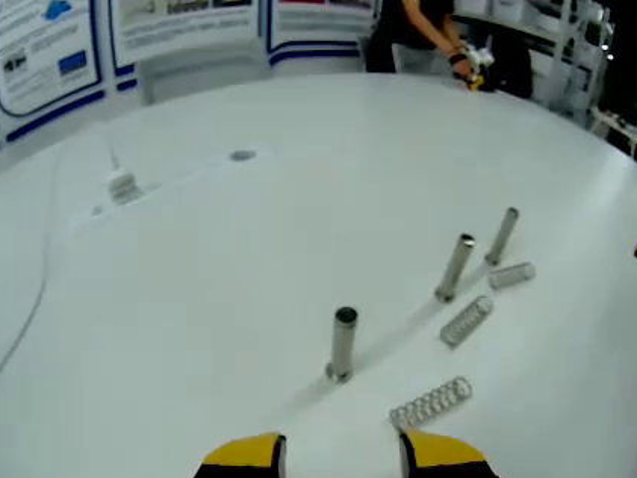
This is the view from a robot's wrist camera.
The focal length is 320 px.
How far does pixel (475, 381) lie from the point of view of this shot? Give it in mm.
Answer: 174
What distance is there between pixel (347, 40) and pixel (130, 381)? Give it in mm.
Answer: 2621
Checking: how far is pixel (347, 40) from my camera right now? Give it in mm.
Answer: 2170
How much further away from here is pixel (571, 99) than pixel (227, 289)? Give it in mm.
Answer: 1834
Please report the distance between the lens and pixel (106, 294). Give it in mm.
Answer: 228
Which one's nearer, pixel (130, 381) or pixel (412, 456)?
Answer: pixel (412, 456)
